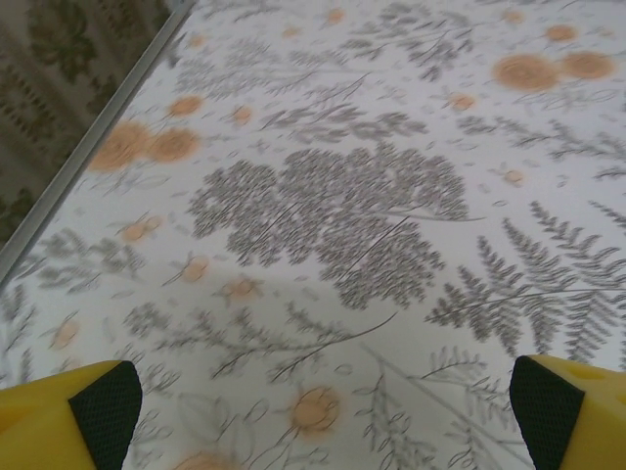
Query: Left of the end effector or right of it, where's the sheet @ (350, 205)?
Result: right
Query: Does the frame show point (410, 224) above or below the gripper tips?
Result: above
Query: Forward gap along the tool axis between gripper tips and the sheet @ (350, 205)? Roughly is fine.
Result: 5 inches
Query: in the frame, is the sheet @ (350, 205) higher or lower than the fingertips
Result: higher
